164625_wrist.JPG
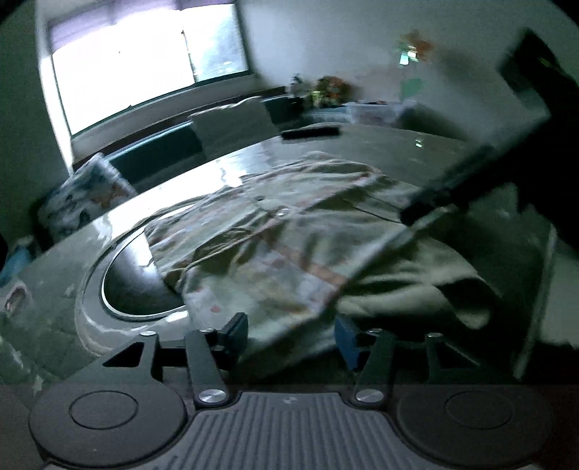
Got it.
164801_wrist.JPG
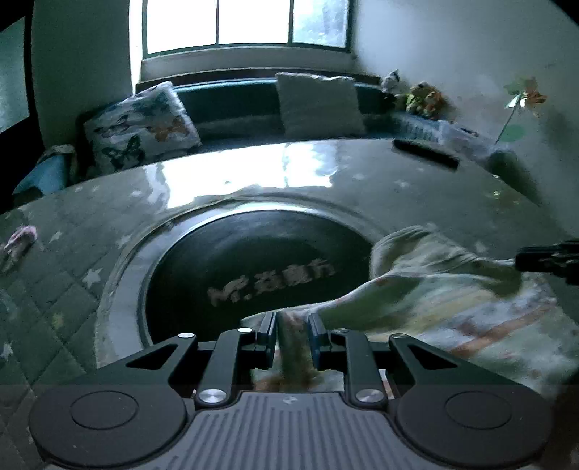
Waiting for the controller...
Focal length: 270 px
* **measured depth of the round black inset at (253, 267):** 24.1 cm
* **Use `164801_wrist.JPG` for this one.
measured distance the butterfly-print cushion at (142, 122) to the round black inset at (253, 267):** 141.7 cm
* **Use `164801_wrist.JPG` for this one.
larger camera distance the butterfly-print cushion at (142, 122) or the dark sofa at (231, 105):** The dark sofa
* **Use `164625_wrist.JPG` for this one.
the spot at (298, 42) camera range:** 183.8 cm
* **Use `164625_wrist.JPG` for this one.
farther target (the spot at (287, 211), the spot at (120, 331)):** The spot at (287, 211)
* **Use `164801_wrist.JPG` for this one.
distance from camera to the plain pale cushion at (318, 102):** 160.0 cm
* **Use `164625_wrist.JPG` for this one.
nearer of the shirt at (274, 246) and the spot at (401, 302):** The spot at (401, 302)
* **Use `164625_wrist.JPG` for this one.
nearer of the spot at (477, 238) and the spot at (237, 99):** The spot at (477, 238)
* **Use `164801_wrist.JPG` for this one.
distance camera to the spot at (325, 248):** 26.7 cm
